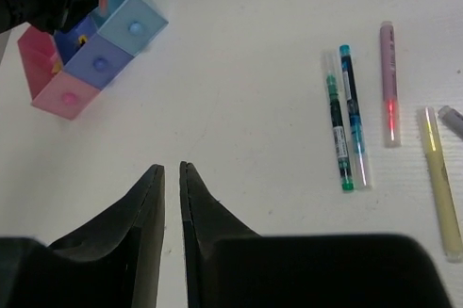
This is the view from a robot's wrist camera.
Is there more horizontal room between the green pen seen at (329, 59) and the right edge of the photo than between it and the left edge? no
When handing tools across in bottom-to-top image order, which of the green pen seen at (329, 59) or the cream-yellow pen seen at (430, 134) passes over last? the green pen
To start with the rightmost of the two items in the image, which should the arm pick up, the green pen seen at (329, 59) or the cream-yellow pen seen at (430, 134)? the cream-yellow pen
